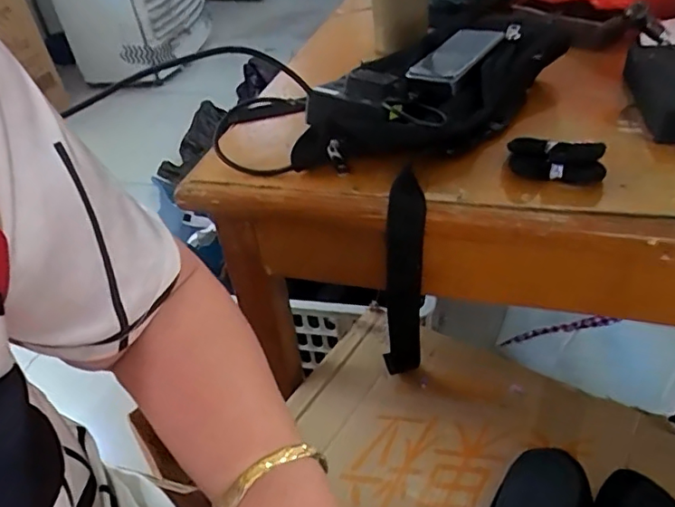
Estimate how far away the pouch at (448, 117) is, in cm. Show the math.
Edge pixels: (291, 163), (569, 35)
True size ≈ 29.1 cm
Size in the image = sqrt((569 - 291)^2 + (163 - 35)^2) = 306 px
Focal length ≈ 550 px
Depth = focal length * true size / size in the image = 550 * 29.1 / 306 = 52.3 cm
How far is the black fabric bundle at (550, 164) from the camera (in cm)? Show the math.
Edge pixels: (508, 160), (605, 167)
True size ≈ 7.9 cm
Size in the image = sqrt((605 - 508)^2 + (167 - 160)^2) = 97 px
Depth = focal length * true size / size in the image = 550 * 7.9 / 97 = 44.8 cm
